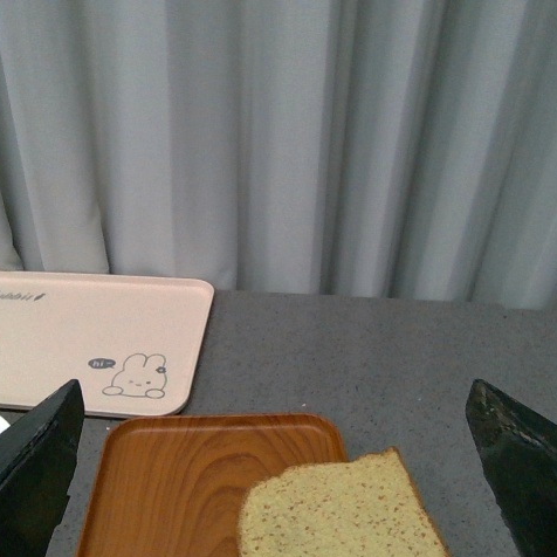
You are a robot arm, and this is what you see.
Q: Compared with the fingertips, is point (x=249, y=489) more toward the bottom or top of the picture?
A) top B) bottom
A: B)
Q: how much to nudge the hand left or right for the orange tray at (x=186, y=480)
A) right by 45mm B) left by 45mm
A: B)
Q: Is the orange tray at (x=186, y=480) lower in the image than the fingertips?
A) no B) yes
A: B)
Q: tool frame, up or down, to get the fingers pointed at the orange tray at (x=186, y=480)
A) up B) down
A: B)
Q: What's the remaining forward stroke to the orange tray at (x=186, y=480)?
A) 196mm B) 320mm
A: A)
